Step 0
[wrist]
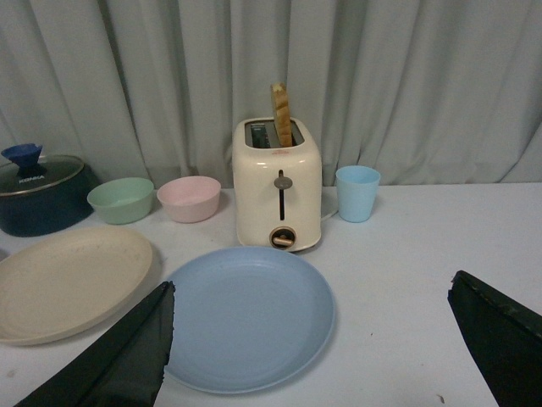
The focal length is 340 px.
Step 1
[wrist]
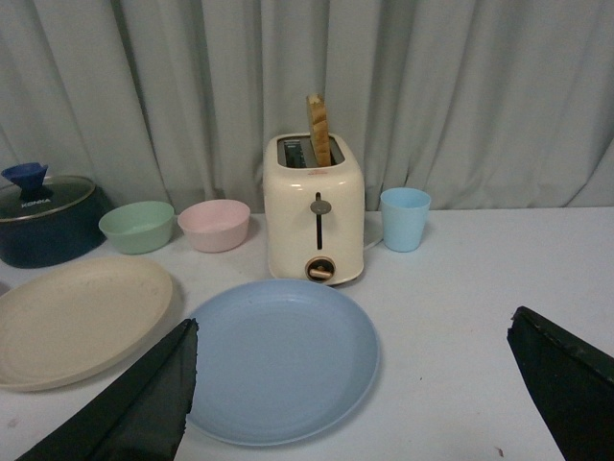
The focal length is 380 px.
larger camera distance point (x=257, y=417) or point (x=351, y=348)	Point (x=351, y=348)
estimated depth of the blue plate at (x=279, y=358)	0.420 meters
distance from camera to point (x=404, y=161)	0.656 meters
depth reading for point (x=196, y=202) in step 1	0.713 meters
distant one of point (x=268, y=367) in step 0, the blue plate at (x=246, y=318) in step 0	The blue plate at (x=246, y=318) in step 0
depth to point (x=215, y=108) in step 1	0.599 meters
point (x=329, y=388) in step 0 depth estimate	0.343 meters
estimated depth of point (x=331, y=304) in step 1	0.475 meters
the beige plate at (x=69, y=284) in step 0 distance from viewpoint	0.476 meters
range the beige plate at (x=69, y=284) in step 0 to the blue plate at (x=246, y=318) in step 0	0.266 meters
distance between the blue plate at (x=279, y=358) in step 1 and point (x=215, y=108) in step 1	0.397 meters
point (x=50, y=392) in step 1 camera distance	0.394 meters
